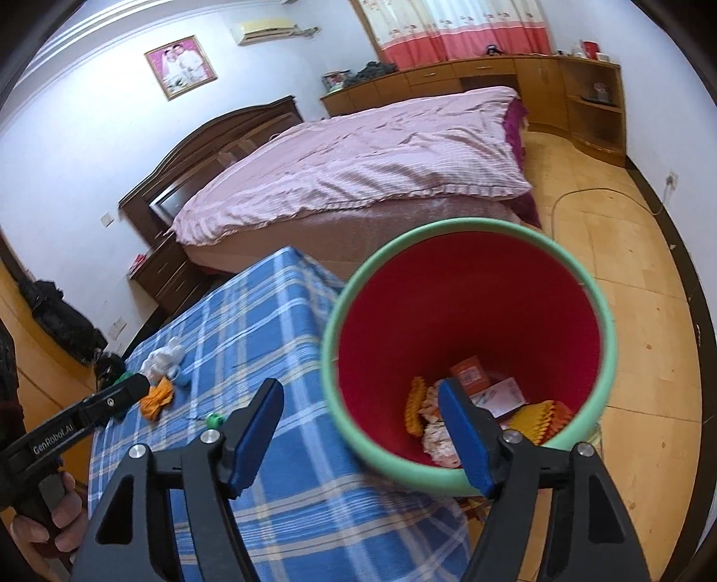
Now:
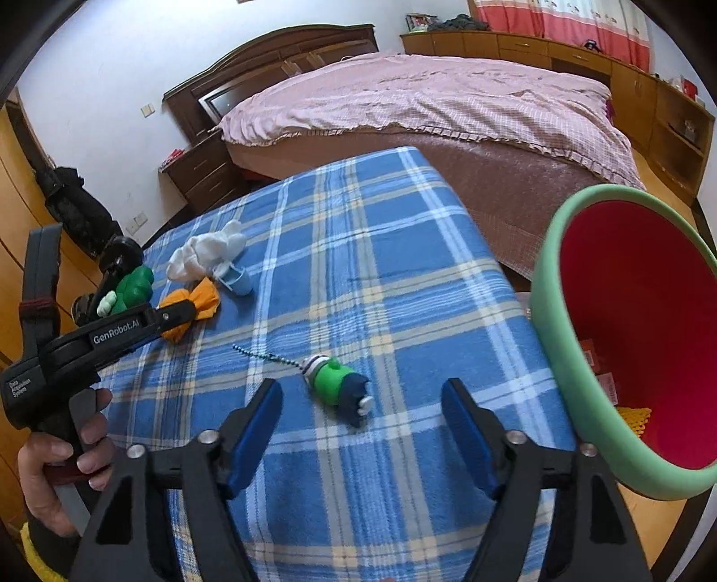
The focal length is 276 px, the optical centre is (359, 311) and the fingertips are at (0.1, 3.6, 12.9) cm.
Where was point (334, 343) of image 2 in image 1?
[224, 405]
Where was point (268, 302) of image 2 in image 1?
[197, 388]
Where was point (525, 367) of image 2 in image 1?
[309, 402]
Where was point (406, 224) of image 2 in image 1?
[265, 322]
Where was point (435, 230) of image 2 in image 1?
[278, 322]
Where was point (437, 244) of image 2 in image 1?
[277, 333]
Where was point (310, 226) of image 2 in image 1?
[218, 333]
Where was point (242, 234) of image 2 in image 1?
[181, 345]
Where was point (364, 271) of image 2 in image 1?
[239, 360]
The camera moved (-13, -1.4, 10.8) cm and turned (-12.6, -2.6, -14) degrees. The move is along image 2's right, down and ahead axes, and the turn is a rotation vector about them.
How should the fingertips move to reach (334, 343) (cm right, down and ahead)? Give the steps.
In image 1: (224, 405)
Lens distortion: too large to triangulate
Estimated depth ≈ 16.8 cm
Right of the camera = (x − centre x) × depth ÷ focal length = (334 − 359) × 16.8 ÷ 276 = -1.5 cm
Down from the camera = (y − centre y) × depth ÷ focal length = (343 − 311) × 16.8 ÷ 276 = 1.9 cm
Offset = (right, down, depth) − fingertips = (-1.5, 1.9, 16.8) − (0.1, 3.6, 12.9) = (-1.6, -1.7, 3.9) cm
Between the fingers? no
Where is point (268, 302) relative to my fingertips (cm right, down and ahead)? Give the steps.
In image 1: (197, 388)
Lens distortion: too large to triangulate
Estimated depth ≈ 20.3 cm
Right of the camera ≈ -7.0 cm
Down from the camera ≈ -0.6 cm
Offset = (right, down, depth) − fingertips = (-7.0, -0.6, 20.3) − (0.1, 3.6, 12.9) = (-7.1, -4.2, 7.4) cm
Between the fingers? no
